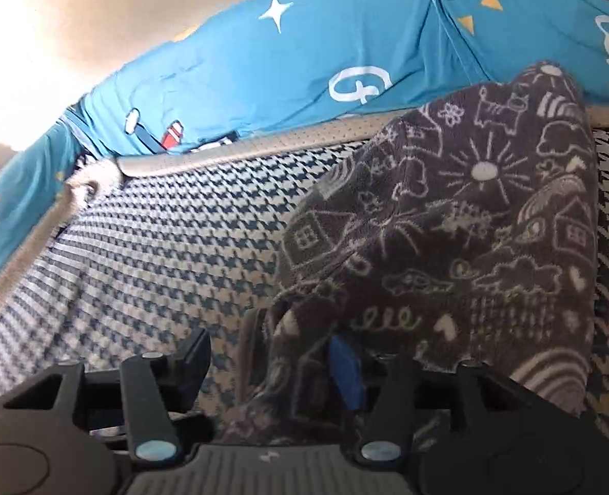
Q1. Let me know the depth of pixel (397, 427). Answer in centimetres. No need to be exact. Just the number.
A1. 6

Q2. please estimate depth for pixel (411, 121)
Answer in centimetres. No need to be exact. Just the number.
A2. 23

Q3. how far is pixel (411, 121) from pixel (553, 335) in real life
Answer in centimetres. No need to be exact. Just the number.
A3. 15

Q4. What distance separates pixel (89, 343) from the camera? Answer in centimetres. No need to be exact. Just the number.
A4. 36

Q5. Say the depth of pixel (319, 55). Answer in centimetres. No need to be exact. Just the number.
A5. 39

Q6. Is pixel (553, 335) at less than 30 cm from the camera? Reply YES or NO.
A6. YES

